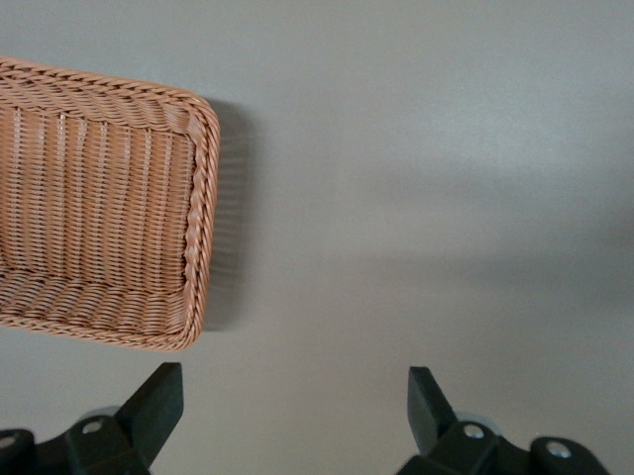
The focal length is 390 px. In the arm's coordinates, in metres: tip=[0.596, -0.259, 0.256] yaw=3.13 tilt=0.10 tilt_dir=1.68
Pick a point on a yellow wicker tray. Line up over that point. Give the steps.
Yellow wicker tray: at (109, 158)
Where the gripper would land: (307, 254)
Error right in the picture: about -0.198 m
Error up in the picture: about 0.107 m
Picture right, in the arm's axes = (cos(yaw), sin(yaw)) = (cos(3.13), sin(3.13)) = (-1.000, 0.012)
Picture up, in the arm's axes = (-sin(yaw), cos(yaw)) = (-0.012, -1.000)
Move = error right * picture right + error up * picture up = -0.198 * (-1.000, 0.012) + 0.107 * (-0.012, -1.000) = (0.197, -0.109) m
New position = tip + move = (0.596, -0.259) + (0.197, -0.109) = (0.793, -0.368) m
Distance to move = sqrt(0.197^2 + (-0.109)^2) = 0.225 m
Already lined up (within 0.02 m)? 0.225 >= 0.02, so no
